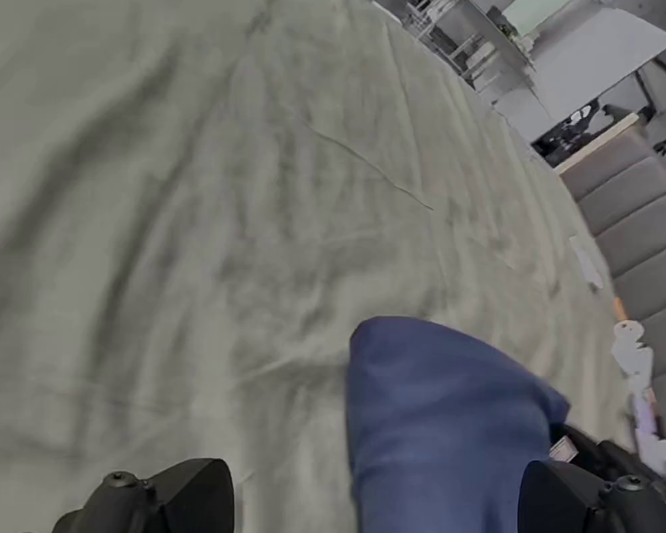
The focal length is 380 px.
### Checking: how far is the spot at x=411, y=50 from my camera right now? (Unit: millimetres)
Roughly 708 millimetres

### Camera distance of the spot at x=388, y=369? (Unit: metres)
Roughly 0.18 metres

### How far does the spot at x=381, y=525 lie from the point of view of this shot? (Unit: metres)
Roughly 0.14 metres

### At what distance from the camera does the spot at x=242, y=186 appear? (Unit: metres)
Roughly 0.21 metres

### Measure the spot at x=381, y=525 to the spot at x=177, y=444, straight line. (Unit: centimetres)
Roughly 9 centimetres

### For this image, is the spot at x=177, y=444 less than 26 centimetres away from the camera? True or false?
True

